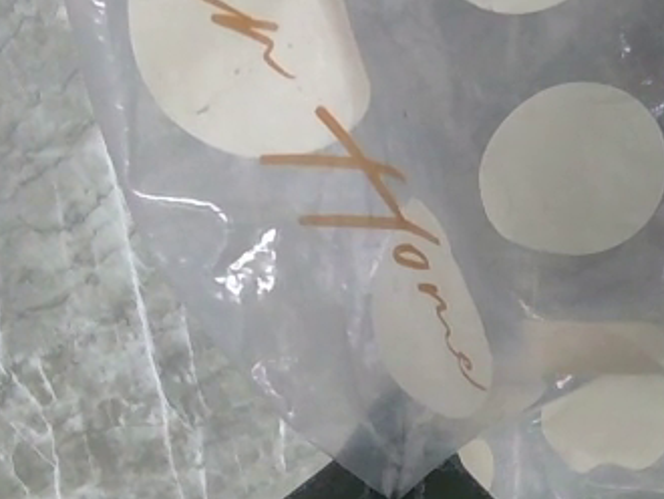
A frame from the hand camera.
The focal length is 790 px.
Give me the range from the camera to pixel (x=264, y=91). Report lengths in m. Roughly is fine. 0.19 metres.
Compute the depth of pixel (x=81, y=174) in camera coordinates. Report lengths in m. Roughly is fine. 0.21 metres.
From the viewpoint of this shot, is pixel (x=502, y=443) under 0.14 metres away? No.
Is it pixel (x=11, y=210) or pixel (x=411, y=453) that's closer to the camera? Pixel (x=411, y=453).
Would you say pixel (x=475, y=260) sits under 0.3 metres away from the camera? Yes.
